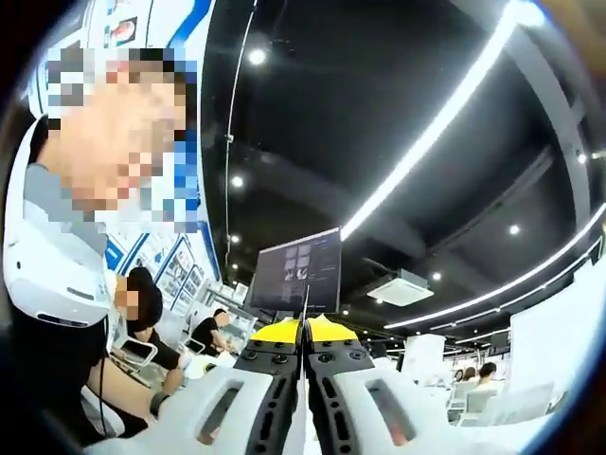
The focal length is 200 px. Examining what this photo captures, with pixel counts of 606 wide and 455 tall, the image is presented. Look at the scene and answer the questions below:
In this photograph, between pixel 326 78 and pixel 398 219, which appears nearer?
pixel 326 78

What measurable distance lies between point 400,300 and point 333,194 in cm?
231.1

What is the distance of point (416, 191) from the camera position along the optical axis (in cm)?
215.4

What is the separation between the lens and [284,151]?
2.341 m

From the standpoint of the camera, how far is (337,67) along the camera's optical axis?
4.697ft

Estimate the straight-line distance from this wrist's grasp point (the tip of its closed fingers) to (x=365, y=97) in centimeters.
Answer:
210.4

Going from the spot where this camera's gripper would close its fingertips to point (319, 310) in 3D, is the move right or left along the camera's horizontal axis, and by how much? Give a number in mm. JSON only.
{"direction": "right", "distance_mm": 51}

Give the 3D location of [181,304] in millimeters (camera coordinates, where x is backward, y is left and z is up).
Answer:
(-3007, 2267, -1376)

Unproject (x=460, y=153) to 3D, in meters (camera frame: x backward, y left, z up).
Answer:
(-1.568, -1.736, 0.857)

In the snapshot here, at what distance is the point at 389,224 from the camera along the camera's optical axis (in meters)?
2.630

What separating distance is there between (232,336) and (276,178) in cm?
372.1

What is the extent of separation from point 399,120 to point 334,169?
98.5 cm

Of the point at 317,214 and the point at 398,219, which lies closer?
the point at 398,219

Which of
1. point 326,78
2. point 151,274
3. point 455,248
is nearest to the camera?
point 326,78

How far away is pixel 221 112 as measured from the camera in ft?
6.032

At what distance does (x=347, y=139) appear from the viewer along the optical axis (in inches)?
79.29

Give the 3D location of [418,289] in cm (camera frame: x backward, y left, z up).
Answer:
(-280.1, -191.0, -97.8)

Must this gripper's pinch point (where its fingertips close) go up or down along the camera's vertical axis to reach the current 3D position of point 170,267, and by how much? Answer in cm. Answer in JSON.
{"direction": "down", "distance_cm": 46.5}

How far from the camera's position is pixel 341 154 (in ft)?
7.100

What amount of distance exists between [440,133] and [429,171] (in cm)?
89.8

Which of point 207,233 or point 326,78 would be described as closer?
point 326,78

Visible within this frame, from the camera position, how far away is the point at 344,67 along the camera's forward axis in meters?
1.413

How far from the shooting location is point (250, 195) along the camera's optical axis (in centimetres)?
307.3

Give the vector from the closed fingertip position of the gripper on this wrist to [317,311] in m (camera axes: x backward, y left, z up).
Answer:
(-0.607, -0.044, -0.261)

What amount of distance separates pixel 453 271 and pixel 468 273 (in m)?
0.360

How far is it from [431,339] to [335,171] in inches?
244.47

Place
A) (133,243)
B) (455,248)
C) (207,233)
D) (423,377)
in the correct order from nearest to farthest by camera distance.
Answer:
1. (133,243)
2. (455,248)
3. (207,233)
4. (423,377)
